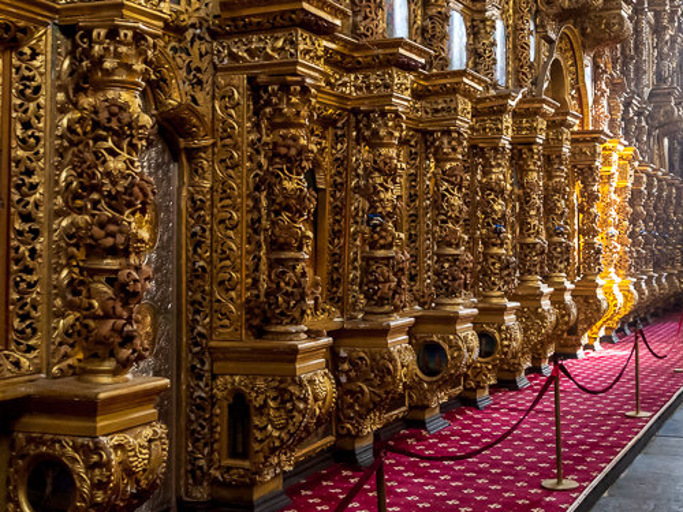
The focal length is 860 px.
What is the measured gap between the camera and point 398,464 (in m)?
7.09

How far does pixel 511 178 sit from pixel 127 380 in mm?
7184

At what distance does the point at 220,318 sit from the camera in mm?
5950

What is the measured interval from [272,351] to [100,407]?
1.72 metres

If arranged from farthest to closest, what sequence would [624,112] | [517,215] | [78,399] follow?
[624,112], [517,215], [78,399]

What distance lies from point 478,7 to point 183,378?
568cm

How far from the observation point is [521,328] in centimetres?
1028

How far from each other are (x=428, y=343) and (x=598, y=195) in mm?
7074

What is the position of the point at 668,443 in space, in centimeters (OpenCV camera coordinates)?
(305, 176, 775)

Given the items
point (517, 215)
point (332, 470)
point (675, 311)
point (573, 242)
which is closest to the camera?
point (332, 470)

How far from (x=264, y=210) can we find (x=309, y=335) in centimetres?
91

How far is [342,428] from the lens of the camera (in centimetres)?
710

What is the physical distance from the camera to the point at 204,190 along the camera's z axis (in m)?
5.91

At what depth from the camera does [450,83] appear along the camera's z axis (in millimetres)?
8191

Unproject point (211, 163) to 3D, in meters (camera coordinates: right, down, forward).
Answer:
(-0.85, -0.62, 5.90)

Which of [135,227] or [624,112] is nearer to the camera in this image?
[135,227]

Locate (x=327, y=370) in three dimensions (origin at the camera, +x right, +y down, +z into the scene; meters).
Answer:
(-0.09, 0.82, 6.28)

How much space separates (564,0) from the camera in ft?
37.4

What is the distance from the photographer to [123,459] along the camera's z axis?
4270 millimetres

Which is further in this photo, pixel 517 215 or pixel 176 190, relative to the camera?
pixel 517 215

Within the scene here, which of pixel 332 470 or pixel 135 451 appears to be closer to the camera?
pixel 135 451

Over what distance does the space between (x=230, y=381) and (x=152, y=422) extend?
4.50 feet

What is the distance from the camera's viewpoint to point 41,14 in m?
4.29
